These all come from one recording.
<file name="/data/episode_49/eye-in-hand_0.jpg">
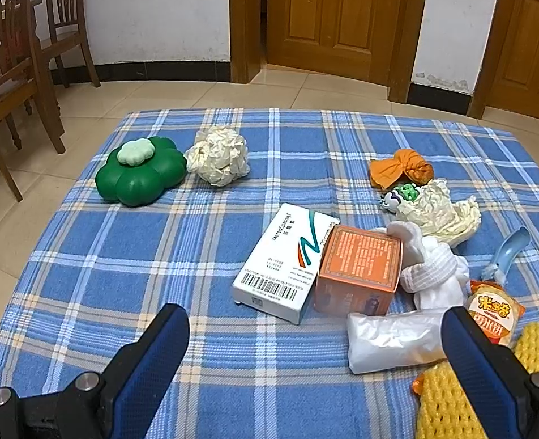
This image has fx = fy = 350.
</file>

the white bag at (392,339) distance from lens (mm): 183
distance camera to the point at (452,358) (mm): 92
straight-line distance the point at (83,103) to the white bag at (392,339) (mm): 2242
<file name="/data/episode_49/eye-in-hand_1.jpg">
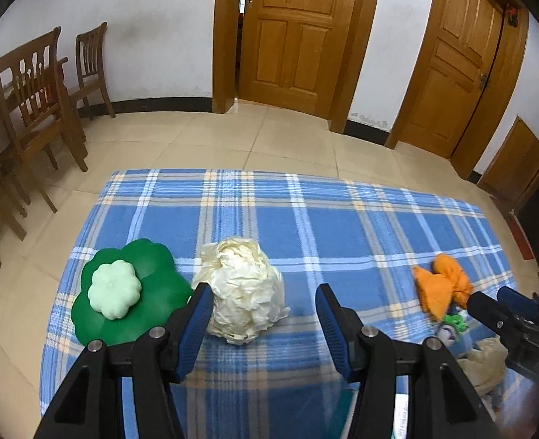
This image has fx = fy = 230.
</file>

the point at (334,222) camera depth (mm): 206
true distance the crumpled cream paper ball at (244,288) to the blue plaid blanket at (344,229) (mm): 123
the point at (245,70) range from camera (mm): 1577
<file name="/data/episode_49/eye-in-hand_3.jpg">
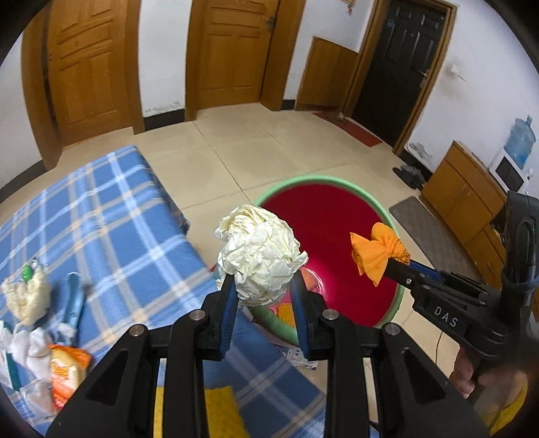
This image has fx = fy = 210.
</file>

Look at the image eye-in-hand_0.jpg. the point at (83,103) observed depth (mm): 1872
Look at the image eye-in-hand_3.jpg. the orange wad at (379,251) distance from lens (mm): 174
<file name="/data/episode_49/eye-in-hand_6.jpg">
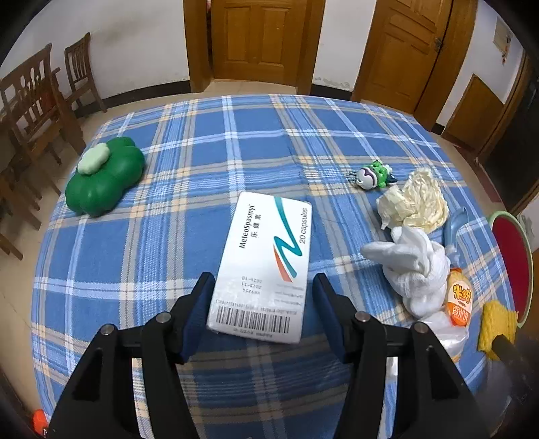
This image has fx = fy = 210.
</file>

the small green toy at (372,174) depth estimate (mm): 162
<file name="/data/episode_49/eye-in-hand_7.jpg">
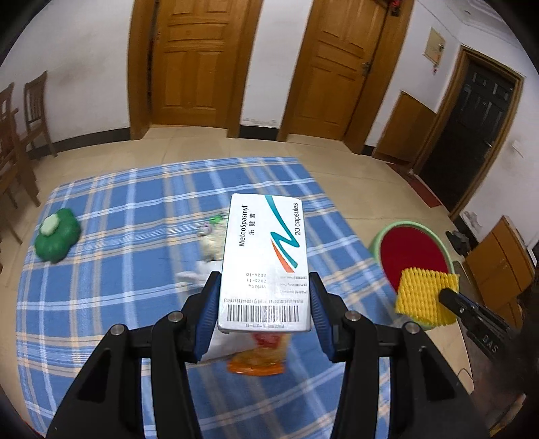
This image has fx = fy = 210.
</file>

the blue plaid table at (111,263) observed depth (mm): 206
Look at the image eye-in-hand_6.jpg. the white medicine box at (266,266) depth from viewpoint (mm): 111
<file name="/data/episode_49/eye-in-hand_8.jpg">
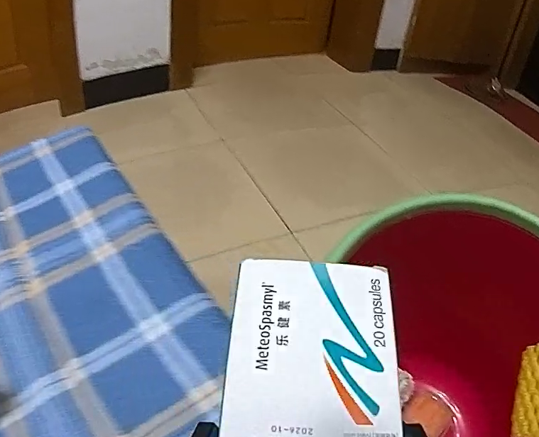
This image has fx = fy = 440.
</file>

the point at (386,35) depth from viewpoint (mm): 2029
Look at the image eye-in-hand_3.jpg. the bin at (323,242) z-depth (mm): 423
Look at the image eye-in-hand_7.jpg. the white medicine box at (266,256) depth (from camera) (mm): 117
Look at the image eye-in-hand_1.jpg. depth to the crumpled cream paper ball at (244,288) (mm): 115
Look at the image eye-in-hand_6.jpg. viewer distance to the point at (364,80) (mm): 1265
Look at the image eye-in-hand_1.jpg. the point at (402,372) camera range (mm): 58
